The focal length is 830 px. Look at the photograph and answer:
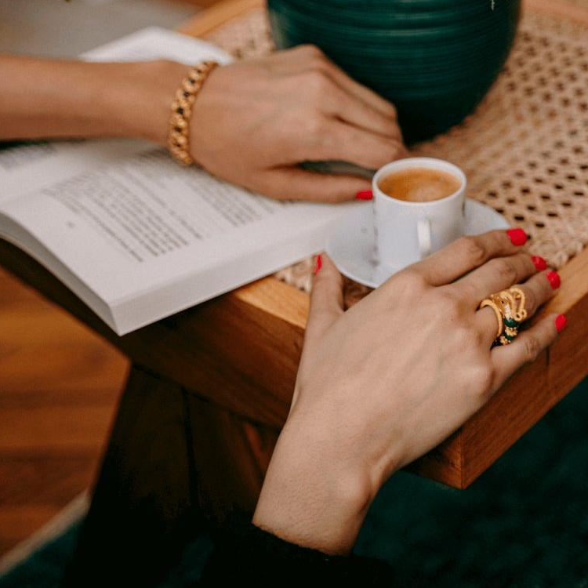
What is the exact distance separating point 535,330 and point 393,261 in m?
0.12

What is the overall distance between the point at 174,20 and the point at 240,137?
6.29 ft

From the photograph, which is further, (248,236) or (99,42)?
(99,42)

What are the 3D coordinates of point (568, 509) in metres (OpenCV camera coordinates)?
(0.25, 0.20, 0.76)

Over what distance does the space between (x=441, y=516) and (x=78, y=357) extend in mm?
862

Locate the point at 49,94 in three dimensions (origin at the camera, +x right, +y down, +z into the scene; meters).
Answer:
(-0.22, -0.18, 0.76)

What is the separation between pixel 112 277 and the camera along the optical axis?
0.62 m

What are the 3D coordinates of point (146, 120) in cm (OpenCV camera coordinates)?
(-13, -15, 74)

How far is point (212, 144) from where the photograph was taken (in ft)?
2.30

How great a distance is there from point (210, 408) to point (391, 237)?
0.82 feet

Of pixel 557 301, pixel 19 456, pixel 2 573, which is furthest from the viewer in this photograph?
pixel 19 456

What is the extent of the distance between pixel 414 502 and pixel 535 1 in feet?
1.87

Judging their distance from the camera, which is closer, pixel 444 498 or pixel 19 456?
pixel 444 498

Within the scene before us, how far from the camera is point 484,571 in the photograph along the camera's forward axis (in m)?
0.71

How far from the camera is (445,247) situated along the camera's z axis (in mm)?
573

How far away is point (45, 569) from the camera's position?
1008 mm

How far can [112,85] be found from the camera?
744mm

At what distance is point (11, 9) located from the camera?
254 centimetres

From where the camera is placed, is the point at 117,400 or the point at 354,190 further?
the point at 117,400

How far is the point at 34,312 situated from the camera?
1.56 m

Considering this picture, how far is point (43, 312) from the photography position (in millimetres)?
1559

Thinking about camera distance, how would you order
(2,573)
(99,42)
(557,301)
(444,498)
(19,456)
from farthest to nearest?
(99,42) → (19,456) → (2,573) → (444,498) → (557,301)

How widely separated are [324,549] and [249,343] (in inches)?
7.1
